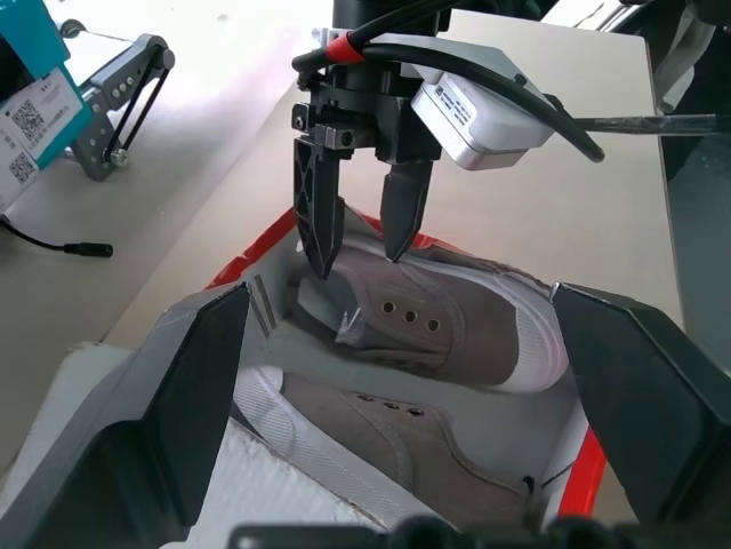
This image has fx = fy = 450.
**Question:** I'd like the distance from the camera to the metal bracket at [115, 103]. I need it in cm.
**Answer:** 36.9 centimeters.

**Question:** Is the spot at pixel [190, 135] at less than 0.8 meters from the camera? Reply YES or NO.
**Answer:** YES.

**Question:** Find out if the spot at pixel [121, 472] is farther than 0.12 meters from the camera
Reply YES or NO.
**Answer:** NO.

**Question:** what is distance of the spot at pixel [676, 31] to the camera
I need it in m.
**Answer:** 0.677 meters.

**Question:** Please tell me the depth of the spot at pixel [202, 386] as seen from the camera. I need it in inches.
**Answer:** 3.0 inches.

